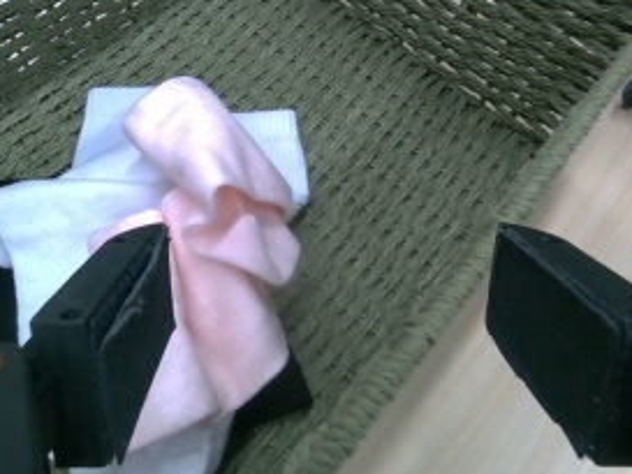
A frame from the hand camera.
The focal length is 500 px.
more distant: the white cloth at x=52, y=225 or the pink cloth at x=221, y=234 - The white cloth
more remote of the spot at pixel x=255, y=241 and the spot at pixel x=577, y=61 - The spot at pixel x=577, y=61
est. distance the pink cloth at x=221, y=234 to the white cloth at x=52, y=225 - 85 millimetres
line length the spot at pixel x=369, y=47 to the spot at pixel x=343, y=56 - 21 millimetres
